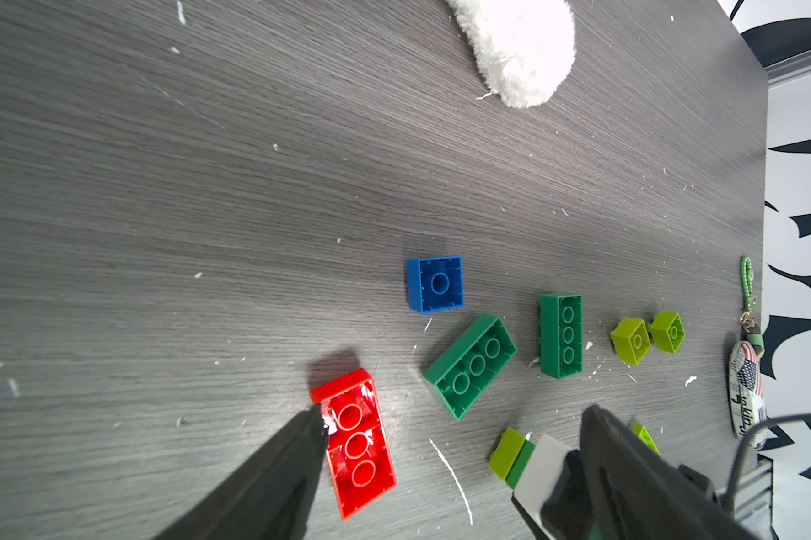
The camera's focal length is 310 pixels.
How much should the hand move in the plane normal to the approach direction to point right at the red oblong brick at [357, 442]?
5.0 cm left and 7.5 cm down
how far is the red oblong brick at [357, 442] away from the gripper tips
about 10.1 cm
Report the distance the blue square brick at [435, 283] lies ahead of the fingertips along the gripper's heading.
about 10.9 cm
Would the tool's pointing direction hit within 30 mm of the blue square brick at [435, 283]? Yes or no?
yes
